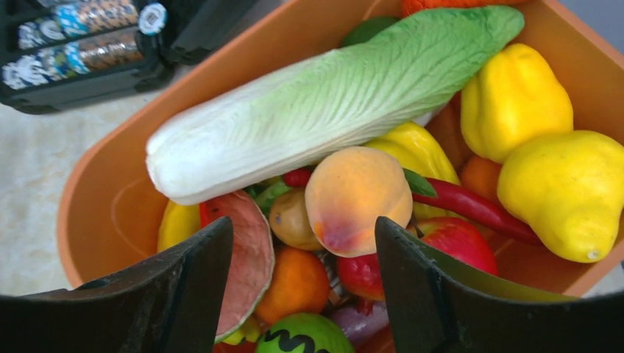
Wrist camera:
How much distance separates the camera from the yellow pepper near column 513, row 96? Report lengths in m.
around 0.242 m
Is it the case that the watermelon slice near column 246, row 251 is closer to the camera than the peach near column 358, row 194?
no
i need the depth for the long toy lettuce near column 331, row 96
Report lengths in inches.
around 8.9 in
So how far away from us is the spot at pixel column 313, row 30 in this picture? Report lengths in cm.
around 27.3 cm
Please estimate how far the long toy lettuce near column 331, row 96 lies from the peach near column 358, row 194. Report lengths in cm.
around 7.3 cm
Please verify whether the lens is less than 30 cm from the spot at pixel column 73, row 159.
no
